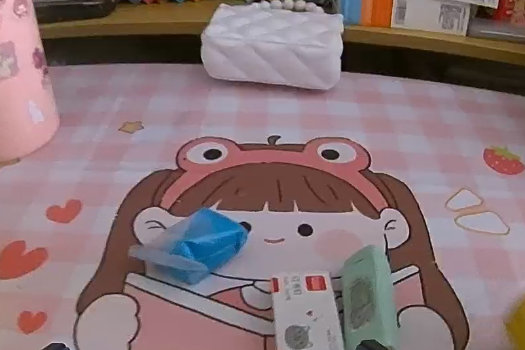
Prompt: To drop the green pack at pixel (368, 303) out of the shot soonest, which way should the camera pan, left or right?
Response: left

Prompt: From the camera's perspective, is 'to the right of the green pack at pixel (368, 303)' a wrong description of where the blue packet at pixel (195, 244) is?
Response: yes

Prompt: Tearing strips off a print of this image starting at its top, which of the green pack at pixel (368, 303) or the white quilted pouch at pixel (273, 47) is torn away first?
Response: the white quilted pouch

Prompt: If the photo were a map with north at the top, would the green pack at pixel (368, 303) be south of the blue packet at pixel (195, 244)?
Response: yes

